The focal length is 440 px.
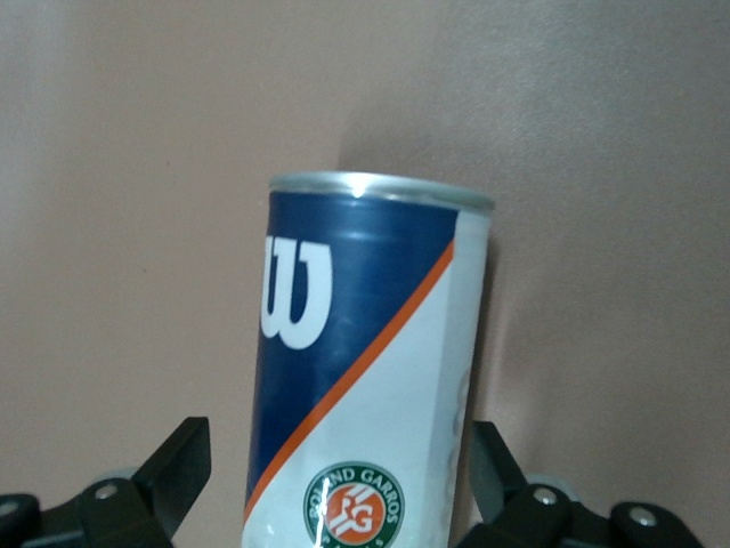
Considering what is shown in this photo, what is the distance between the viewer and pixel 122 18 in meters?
0.231

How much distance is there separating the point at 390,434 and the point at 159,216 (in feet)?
0.572

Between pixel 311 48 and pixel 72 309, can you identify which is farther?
pixel 72 309

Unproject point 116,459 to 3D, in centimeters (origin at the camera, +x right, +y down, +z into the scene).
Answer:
(-14.0, 10.1, 24.4)

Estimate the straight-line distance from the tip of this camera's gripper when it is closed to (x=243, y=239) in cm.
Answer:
10.8

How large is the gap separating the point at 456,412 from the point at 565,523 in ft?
0.146

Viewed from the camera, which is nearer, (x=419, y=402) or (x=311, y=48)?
(x=419, y=402)

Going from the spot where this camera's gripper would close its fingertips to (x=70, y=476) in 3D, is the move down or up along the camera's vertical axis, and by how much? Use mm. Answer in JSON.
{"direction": "down", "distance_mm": 53}

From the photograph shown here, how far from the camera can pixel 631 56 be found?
160 mm

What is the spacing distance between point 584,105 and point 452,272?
0.095 meters

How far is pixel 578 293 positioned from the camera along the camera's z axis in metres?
0.168

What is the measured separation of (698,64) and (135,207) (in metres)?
0.255

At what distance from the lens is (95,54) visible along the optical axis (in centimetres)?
23.8

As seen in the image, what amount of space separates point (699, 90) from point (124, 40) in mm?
264

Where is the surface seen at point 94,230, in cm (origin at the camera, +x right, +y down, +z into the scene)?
(-15.2, -2.7, 24.3)

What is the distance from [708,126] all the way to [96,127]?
28.3 centimetres

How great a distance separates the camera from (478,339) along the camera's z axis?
7.12 inches

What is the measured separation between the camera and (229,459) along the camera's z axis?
221 mm

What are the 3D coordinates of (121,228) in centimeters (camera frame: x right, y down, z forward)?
(-13.3, -2.7, 23.7)

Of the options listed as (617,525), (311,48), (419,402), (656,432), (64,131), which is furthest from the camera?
(64,131)

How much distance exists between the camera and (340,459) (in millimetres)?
121

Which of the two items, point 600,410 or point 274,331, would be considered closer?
point 274,331

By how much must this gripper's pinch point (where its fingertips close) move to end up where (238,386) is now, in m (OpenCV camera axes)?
(-0.054, -0.009, 0.053)

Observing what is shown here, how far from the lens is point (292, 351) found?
4.92 inches

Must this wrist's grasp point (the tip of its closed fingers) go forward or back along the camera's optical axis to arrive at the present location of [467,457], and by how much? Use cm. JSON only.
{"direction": "forward", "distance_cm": 2.0}

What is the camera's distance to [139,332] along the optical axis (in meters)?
0.236

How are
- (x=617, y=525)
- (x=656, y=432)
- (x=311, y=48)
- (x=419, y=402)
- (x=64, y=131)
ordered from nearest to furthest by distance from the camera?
(x=617, y=525) < (x=419, y=402) < (x=656, y=432) < (x=311, y=48) < (x=64, y=131)
